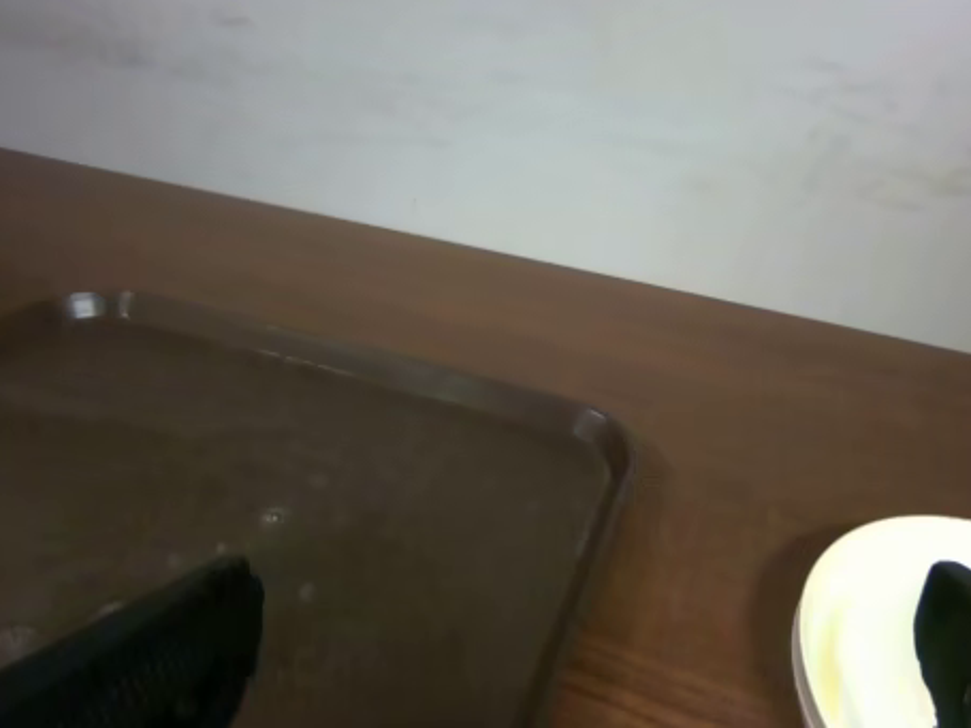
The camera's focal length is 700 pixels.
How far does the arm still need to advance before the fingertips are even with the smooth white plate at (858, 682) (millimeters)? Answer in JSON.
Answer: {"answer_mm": 127}
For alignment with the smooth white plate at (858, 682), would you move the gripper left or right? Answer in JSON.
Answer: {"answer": "right"}
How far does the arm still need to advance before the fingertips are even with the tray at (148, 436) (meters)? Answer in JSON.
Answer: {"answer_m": 0.243}
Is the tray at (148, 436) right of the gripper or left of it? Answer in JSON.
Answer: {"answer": "left"}
